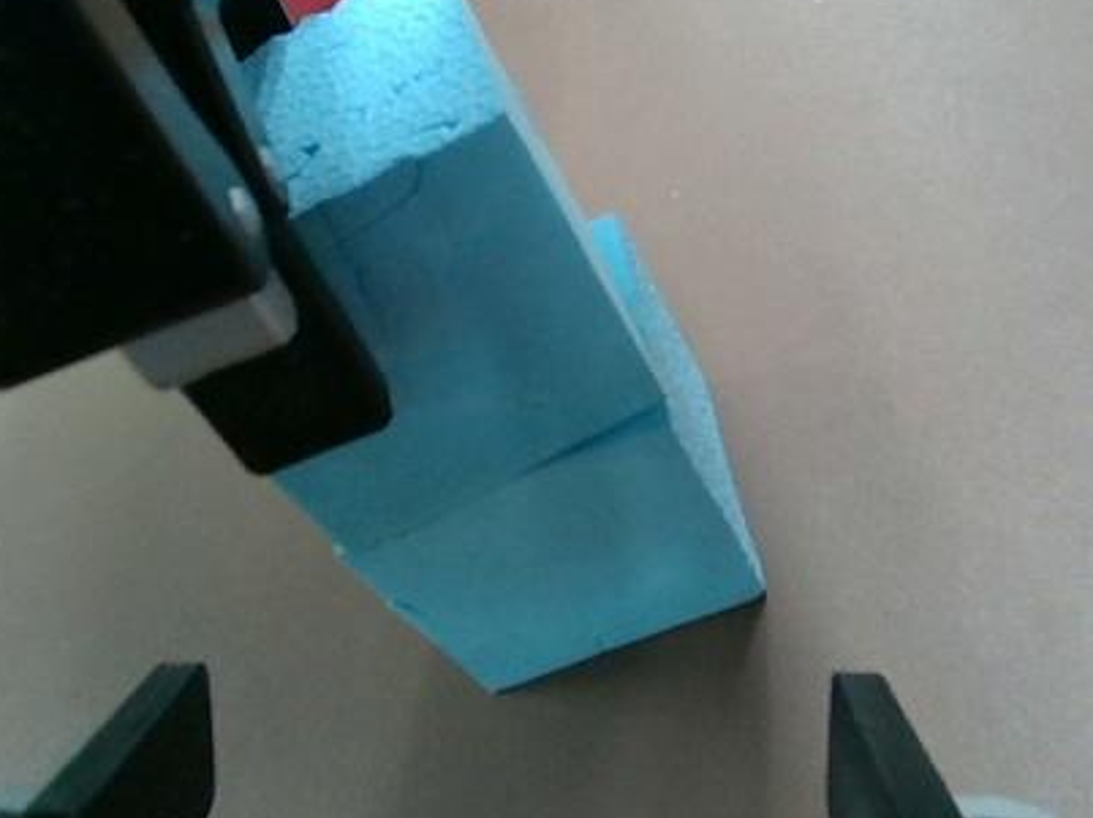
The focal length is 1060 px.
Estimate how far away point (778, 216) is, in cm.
27.9
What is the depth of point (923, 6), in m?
0.313
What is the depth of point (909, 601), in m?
0.198
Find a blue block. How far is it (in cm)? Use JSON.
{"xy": [444, 232], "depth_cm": 13.7}
